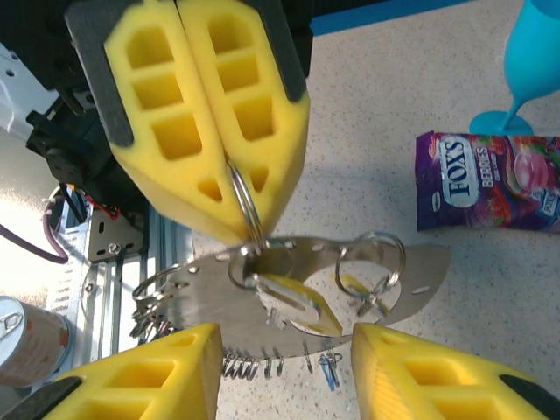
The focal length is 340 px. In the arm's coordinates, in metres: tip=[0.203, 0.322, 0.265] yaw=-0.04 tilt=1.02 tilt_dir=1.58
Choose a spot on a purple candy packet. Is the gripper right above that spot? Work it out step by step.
Purple candy packet: pixel (477, 181)
Spot straight below the gripper: (310, 401)
Offset right in the image: about 0.191 m
Offset up in the image: about 0.203 m
Image right, in the arm's axes = (cos(yaw), sin(yaw)) = (cos(-0.04), sin(-0.04)) = (0.999, -0.040)
Image up, in the arm's axes = (-sin(yaw), cos(yaw)) = (0.040, 0.999)
Move = offset right * image right + offset up * image up = 0.191 * (0.999, -0.040) + 0.203 * (0.040, 0.999) = (0.199, 0.195) m
Goal = tip + move = (0.203, 0.322) + (0.199, 0.195) = (0.402, 0.517) m
Length of the move = sqrt(0.199^2 + 0.195^2) = 0.279 m
Lined up (within 0.02 m)? 0.279 >= 0.02, so no
